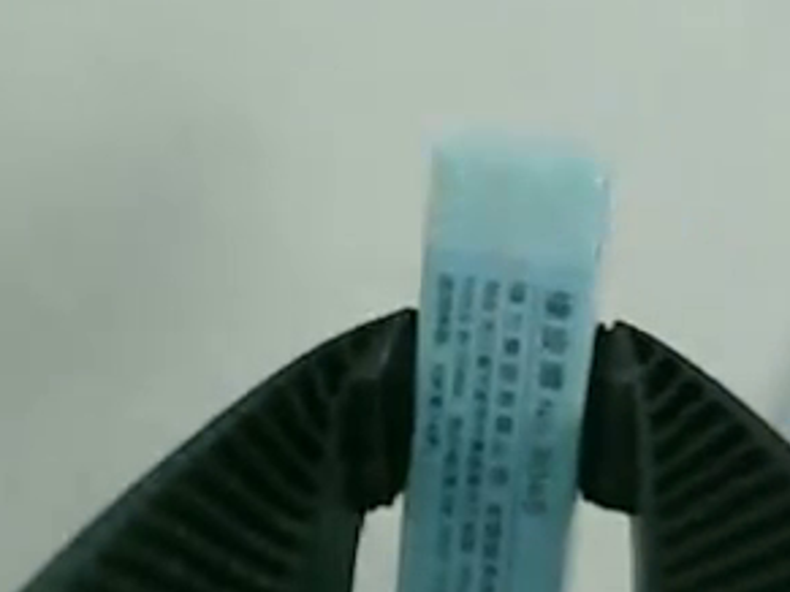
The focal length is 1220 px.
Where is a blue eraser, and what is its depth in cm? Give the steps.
Location: (495, 514)
Endpoints: (414, 454), (576, 470)
Size in pixels = sqrt((576 - 414)^2 + (470 - 454)^2) = 163 px
Actual size: about 1.8 cm
Distance from the camera = focal length * actual size / size in pixels = 1220 * 1.8 / 163 = 13.5 cm
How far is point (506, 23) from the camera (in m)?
0.245
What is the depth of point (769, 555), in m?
0.097
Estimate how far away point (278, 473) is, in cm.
10.6
